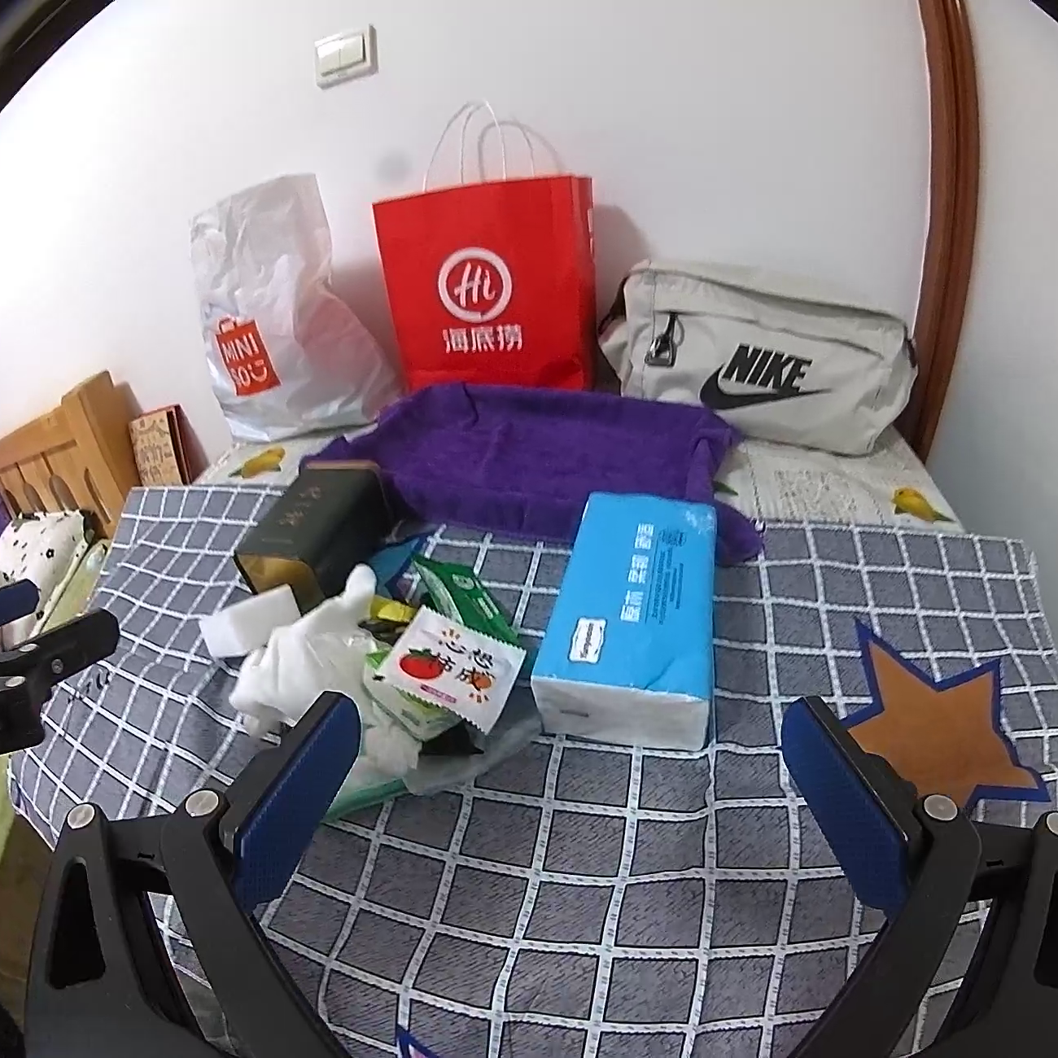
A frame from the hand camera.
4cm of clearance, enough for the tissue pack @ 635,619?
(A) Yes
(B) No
(B) No
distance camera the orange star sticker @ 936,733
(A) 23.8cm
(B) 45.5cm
(A) 23.8cm
